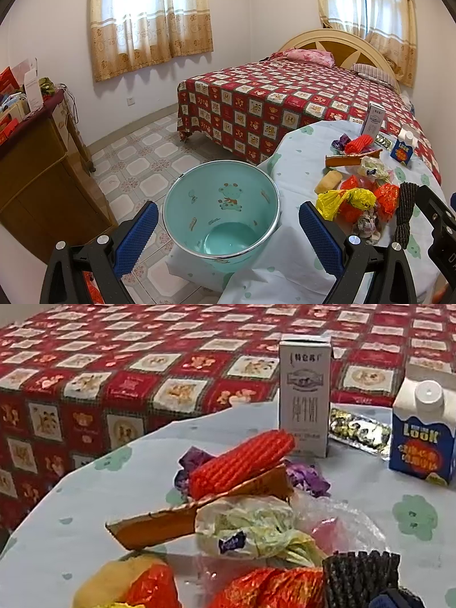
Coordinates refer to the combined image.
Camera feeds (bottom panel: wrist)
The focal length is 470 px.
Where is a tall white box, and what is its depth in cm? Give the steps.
Position in the image: (304, 406)
Opposite edges: (277, 396), (329, 398)
Span in pixels = √((329 − 277)² + (398 − 396)²) = 52 px
Physical span ≈ 5.5 cm
Depth = focal length × physical span ÷ span in pixels = 470 × 5.5 ÷ 52 = 49.7 cm
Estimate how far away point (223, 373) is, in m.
0.754
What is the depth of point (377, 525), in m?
0.386
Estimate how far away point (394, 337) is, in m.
0.902
